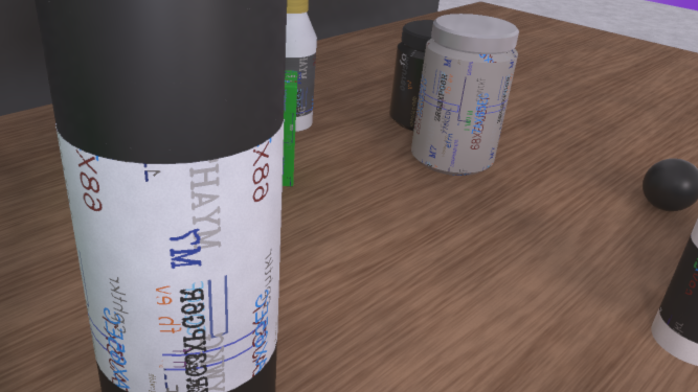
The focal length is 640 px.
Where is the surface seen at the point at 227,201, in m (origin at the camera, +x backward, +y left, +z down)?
(-0.231, 0.044, 0.002)

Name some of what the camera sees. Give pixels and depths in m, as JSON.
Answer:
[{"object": "jar", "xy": [464, 93], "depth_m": 0.524}, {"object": "ball", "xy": [672, 184], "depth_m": 0.515}]

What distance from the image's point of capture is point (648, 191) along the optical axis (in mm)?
530

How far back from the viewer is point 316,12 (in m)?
1.006

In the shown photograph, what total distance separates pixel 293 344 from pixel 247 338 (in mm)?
97

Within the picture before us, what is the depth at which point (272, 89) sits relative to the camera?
9.06 inches

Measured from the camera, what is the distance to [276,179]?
25.5 cm

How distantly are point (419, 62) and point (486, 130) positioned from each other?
0.345 feet

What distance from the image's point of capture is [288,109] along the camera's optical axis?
0.492 metres

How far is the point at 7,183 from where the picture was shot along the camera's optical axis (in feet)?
1.622

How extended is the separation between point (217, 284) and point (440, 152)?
0.341 m

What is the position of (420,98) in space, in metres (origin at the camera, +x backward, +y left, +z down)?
(-0.560, -0.061, -0.084)

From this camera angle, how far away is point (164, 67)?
0.198 meters

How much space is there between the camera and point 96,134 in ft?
0.693
